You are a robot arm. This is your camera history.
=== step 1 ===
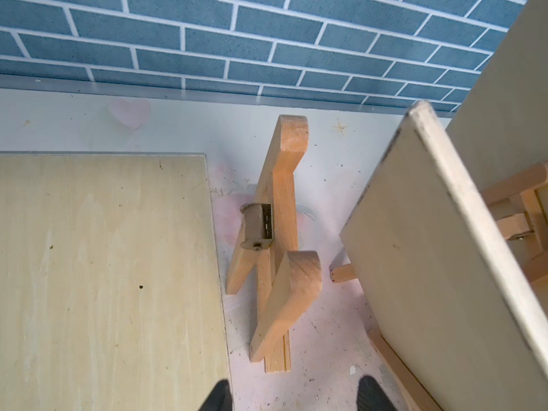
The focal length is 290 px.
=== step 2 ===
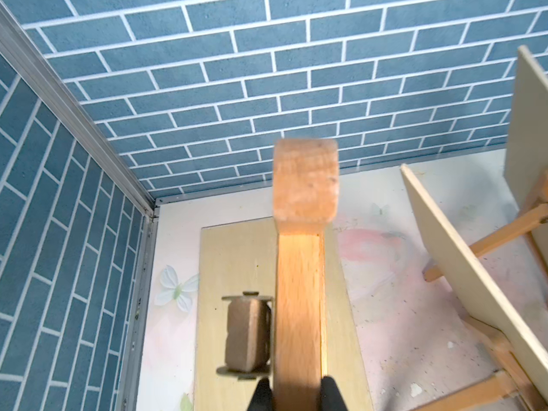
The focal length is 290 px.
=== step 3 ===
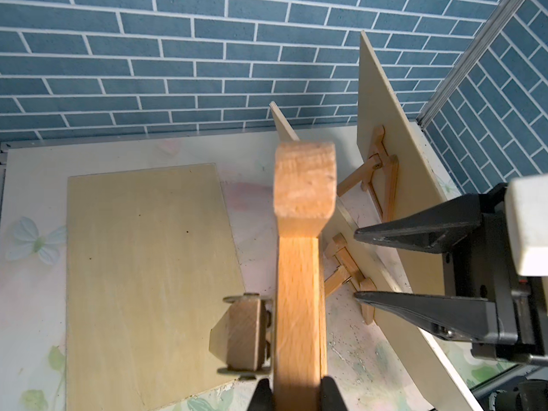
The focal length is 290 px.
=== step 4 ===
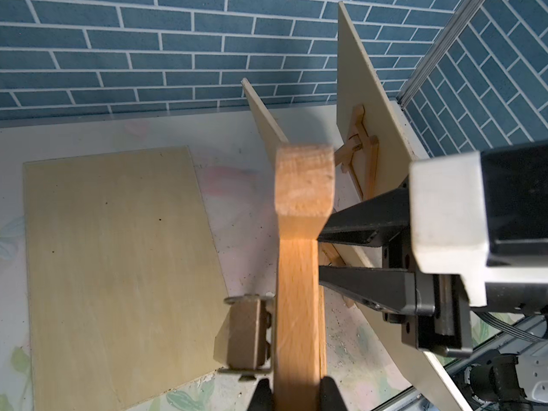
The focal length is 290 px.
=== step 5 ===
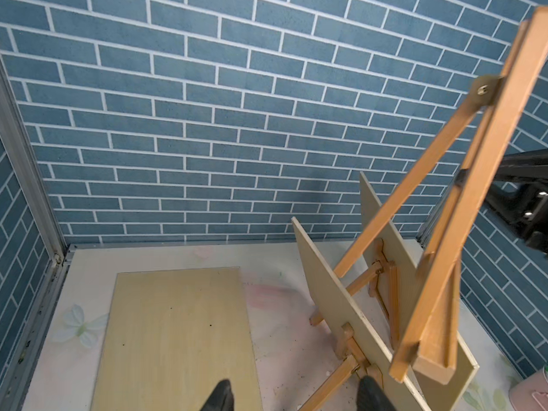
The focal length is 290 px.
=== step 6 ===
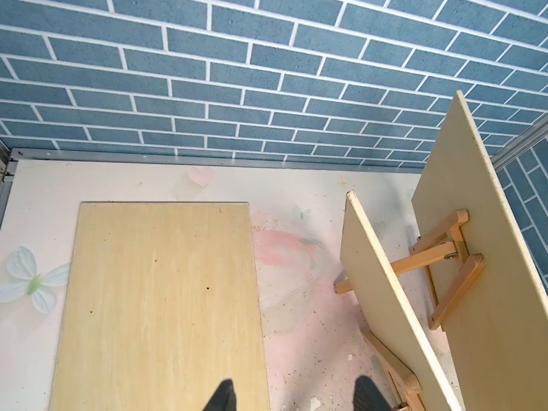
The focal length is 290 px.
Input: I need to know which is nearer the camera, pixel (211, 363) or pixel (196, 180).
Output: Pixel (211, 363)
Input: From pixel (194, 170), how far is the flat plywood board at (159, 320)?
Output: About 287 mm
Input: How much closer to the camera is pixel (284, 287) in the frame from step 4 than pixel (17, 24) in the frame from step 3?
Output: 438 mm
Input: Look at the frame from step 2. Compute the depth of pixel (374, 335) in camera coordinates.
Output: About 513 mm
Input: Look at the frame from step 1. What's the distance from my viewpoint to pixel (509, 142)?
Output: About 295 mm
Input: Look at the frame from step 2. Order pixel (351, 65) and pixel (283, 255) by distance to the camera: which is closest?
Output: Pixel (283, 255)
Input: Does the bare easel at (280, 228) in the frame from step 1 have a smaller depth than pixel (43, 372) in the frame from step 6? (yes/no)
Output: Yes
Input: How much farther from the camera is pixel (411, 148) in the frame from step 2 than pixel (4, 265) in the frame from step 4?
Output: 216 mm
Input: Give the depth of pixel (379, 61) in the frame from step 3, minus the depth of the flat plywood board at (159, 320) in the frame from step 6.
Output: 295 mm
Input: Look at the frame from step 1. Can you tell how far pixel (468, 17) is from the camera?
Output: About 433 mm
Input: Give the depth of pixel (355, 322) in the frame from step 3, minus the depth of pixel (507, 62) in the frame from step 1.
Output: 297 mm
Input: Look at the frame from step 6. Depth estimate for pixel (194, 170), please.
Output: About 630 mm
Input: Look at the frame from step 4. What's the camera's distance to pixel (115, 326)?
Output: About 493 mm
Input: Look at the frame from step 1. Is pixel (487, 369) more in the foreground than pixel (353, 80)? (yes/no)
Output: Yes
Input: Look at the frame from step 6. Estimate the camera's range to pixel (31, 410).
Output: About 406 mm
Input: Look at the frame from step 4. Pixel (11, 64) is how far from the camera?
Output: About 566 mm
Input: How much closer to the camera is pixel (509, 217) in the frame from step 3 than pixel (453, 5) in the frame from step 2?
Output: 362 mm
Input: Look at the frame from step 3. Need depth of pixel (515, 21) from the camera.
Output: About 722 mm
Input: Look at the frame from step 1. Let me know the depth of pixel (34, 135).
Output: About 382 mm
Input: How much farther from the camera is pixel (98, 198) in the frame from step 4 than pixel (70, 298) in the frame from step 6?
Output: 112 mm
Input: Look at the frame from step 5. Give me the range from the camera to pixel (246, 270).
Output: About 805 mm
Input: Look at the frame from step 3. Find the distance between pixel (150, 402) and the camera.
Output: About 465 mm
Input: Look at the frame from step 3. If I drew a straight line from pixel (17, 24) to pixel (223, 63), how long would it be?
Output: About 338 mm
